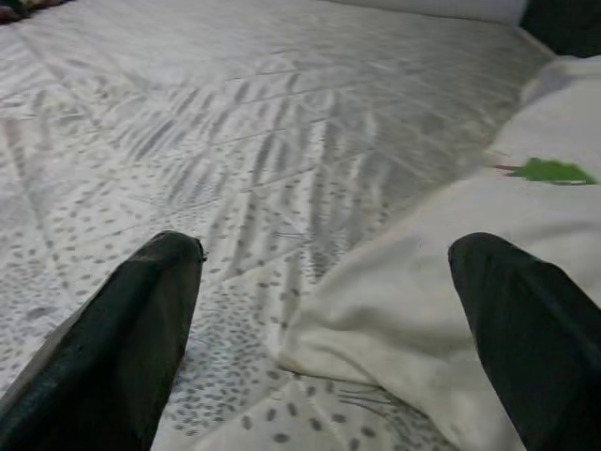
Which is nearer to us in this shot, pixel [73, 120] or pixel [406, 103]?
A. pixel [406, 103] B. pixel [73, 120]
B.

camera to pixel [566, 204] distance pls
A. 34.6 centimetres B. 54.9 centimetres C. 87.2 centimetres D. 21.8 centimetres
D.

What is the depth value of pixel [407, 204]?
A. 42.0 centimetres B. 29.7 centimetres
A.

What's the difference between how far pixel [337, 79] is and how far pixel [77, 88] is from the camera?
A. 22.8 centimetres B. 41.7 centimetres C. 12.4 centimetres D. 6.8 centimetres
C.

